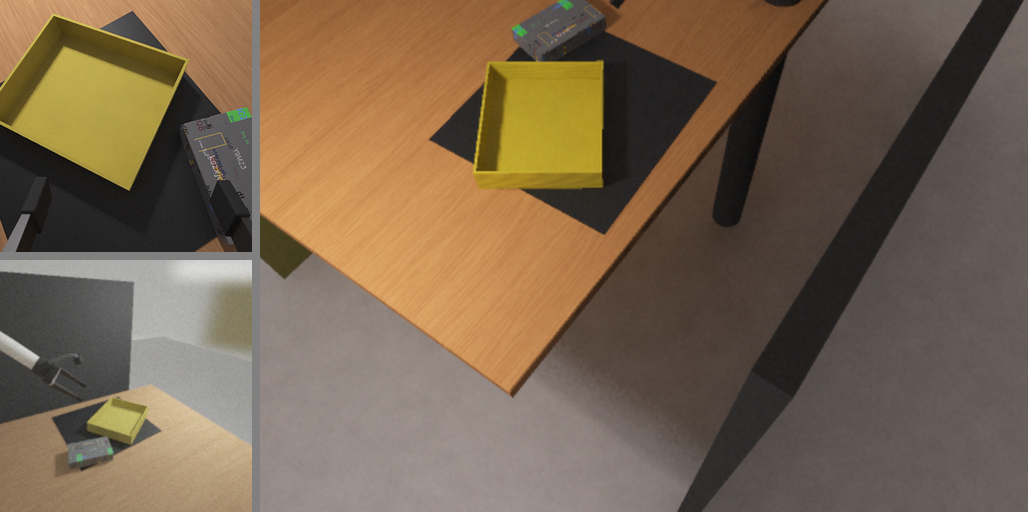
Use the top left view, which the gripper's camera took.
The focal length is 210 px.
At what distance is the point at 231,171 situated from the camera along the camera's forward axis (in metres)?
0.261

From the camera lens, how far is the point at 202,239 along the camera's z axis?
26.6 cm

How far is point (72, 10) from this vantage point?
0.400 meters

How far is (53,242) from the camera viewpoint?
0.270 meters

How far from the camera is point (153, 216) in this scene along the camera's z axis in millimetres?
276

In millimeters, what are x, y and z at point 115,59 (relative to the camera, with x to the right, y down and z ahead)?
(-19, -112, 354)

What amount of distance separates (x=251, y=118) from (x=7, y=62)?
0.399 meters

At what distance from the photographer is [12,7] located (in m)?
0.411

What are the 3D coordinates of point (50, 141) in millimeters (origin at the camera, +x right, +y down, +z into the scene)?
(-115, 24, 311)

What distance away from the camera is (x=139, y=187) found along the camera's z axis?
0.289 metres

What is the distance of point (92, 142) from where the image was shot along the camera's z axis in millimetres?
309

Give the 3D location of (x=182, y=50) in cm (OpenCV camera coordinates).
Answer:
(9.3, -12.5, 35.9)

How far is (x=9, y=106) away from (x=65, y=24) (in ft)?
0.535

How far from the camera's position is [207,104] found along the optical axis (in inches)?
12.77

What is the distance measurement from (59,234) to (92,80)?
231 mm
